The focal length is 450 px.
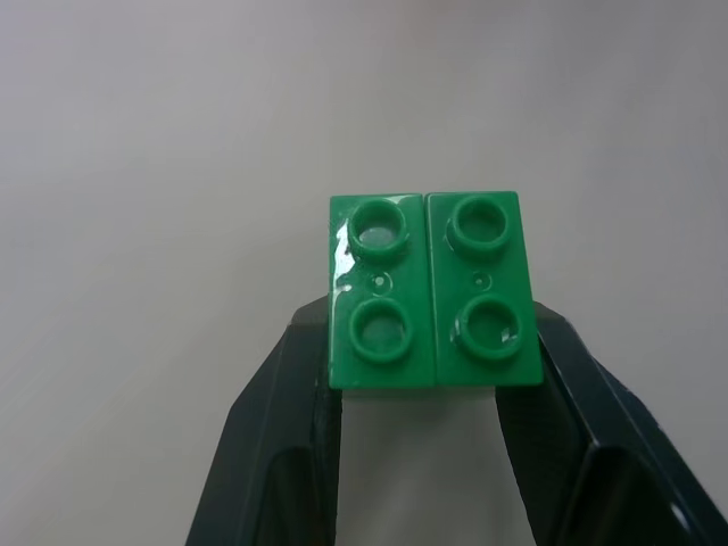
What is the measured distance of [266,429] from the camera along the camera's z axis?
0.200ft

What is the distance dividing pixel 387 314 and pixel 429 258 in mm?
12

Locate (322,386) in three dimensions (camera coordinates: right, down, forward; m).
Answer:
(-0.007, 0.018, 0.071)

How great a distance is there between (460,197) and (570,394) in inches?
1.44

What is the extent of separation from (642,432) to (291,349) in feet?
0.175

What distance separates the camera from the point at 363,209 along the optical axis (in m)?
0.079

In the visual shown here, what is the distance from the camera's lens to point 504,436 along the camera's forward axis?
8.0 cm

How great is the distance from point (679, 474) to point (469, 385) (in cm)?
2.9

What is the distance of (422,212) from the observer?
79mm

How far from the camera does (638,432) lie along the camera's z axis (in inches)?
2.41

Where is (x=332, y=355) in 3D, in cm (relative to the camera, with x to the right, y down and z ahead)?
(-0.5, 1.3, 7.2)

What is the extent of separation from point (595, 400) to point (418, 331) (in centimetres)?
2.8

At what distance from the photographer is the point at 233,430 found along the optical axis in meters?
0.062

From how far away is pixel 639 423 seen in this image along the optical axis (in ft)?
0.204

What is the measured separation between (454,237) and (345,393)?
3.4cm

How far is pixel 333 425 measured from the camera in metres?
0.078

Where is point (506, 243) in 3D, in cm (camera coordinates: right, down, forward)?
(2.4, -0.5, 7.5)

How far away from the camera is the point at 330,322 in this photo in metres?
0.073
